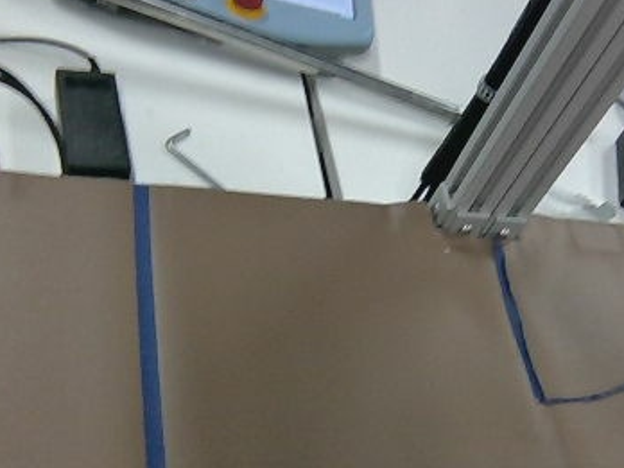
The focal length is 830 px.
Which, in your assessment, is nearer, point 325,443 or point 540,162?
point 325,443

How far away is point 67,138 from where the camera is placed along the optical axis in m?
0.61

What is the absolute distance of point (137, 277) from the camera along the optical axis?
19.49 inches

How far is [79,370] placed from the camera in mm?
447

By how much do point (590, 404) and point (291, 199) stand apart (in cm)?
24.2

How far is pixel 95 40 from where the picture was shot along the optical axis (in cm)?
72.4

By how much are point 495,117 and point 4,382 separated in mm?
327

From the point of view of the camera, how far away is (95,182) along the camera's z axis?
0.53m

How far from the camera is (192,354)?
0.47 meters

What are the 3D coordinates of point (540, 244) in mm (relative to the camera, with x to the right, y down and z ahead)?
(171, 8, 615)

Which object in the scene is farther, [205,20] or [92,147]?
[205,20]

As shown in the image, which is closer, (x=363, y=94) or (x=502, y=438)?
(x=502, y=438)

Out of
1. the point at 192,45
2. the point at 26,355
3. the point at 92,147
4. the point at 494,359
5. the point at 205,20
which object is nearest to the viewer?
the point at 26,355

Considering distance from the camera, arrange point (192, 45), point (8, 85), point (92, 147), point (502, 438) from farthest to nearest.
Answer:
point (192, 45) → point (8, 85) → point (92, 147) → point (502, 438)

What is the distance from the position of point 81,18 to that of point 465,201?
38.1cm

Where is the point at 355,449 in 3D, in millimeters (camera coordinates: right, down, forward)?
(25, 122, 463)

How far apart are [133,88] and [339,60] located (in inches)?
8.30

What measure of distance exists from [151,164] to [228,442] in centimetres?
27.6

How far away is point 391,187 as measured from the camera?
720mm

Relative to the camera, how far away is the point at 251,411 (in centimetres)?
46.0

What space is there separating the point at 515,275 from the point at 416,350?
113mm

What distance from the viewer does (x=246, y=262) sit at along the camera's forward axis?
1.721 feet

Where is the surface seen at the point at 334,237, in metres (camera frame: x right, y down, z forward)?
(0.015, 0.003, 0.558)
